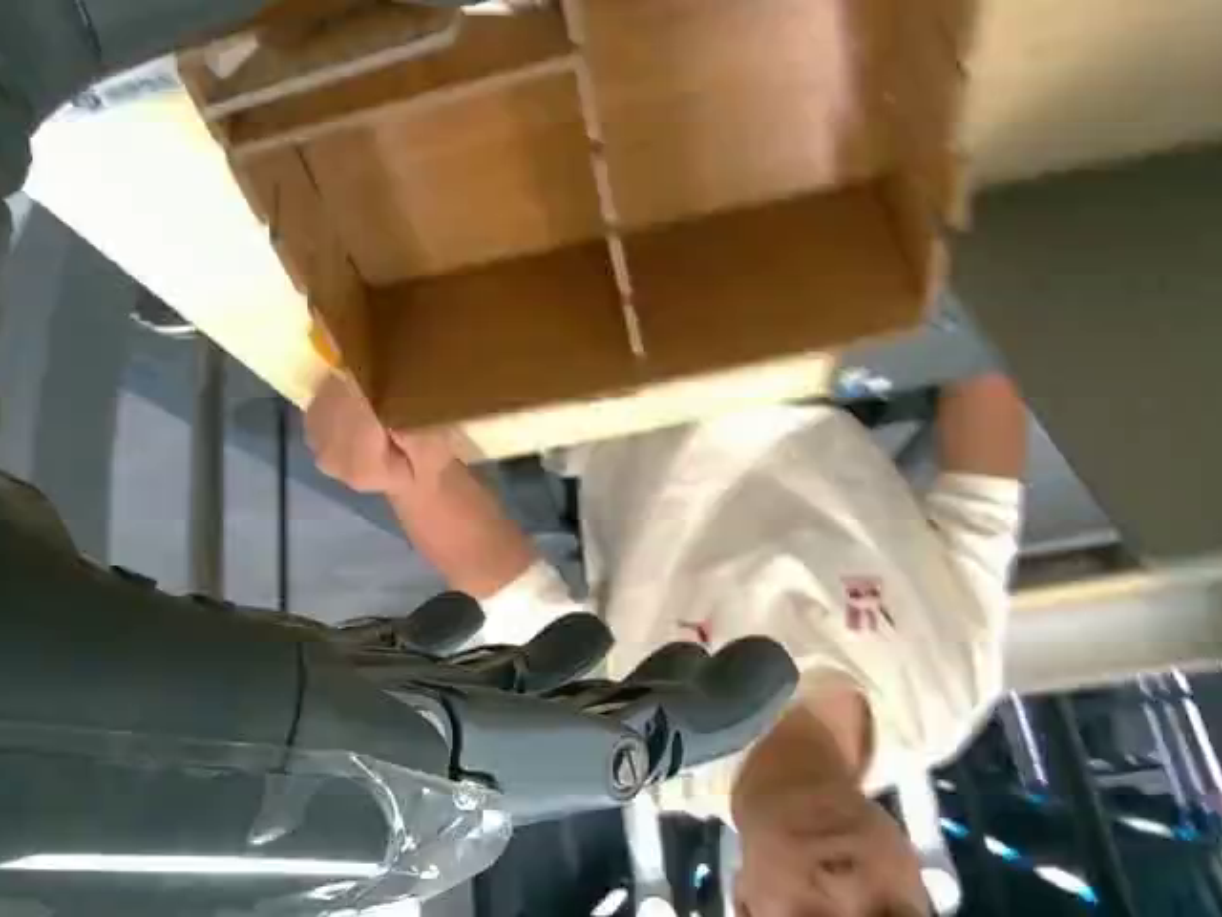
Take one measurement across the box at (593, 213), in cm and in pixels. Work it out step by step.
Actual span ~ 19.8 cm
Edge pixels: (260, 213), (949, 213)
Apparent span = 949 - 260 = 689 px
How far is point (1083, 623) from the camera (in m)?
1.609
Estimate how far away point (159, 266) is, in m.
0.401
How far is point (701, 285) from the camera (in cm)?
27.8
